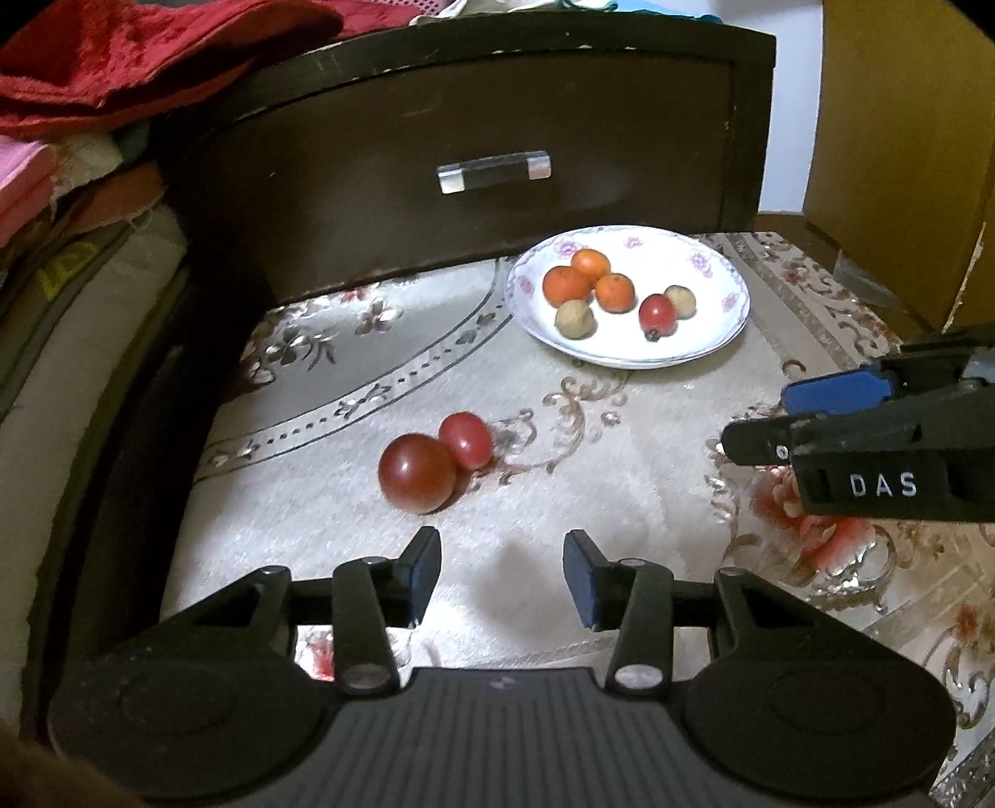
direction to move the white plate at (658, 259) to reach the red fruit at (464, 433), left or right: left
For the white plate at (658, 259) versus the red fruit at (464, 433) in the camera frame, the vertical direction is up.
